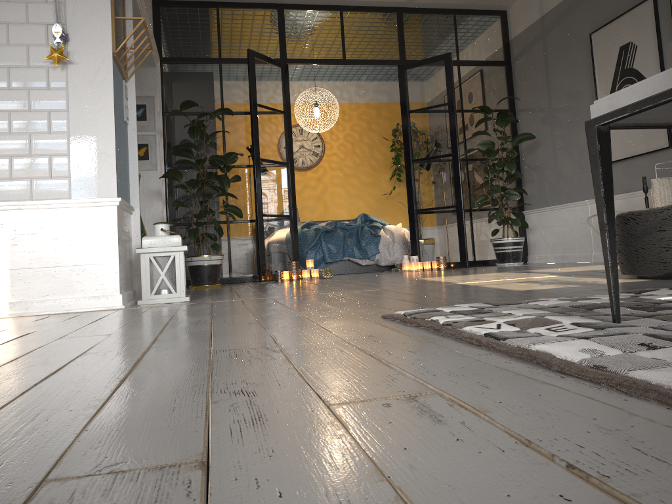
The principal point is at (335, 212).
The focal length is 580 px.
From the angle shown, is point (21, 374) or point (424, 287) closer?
point (21, 374)

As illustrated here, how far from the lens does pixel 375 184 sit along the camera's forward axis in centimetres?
916

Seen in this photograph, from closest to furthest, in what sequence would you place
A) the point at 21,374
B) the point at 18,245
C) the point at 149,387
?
the point at 149,387, the point at 21,374, the point at 18,245

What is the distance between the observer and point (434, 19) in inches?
264

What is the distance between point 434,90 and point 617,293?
532cm

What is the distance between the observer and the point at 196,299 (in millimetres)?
3507

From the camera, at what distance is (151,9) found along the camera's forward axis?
19.6 feet

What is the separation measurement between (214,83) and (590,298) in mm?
5080

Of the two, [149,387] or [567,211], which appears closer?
[149,387]

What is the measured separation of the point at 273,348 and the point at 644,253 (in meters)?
2.15

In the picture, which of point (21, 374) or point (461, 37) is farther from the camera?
point (461, 37)

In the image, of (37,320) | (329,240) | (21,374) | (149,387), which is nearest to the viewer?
(149,387)

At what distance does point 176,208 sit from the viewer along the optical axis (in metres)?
5.39

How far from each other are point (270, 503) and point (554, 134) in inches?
242

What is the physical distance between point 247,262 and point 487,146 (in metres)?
2.74

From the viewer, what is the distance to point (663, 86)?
1081 millimetres

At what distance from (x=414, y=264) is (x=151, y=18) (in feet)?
12.1

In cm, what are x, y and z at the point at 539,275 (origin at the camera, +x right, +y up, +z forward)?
(129, -41, 370)

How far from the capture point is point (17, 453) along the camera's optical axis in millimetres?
667

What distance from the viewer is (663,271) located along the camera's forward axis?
2.69 meters

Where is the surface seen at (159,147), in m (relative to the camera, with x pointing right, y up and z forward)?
(-1.76, 0.64, 5.79)

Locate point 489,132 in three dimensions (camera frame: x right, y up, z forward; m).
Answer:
(1.77, 0.93, 6.72)

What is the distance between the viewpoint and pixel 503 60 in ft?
22.5
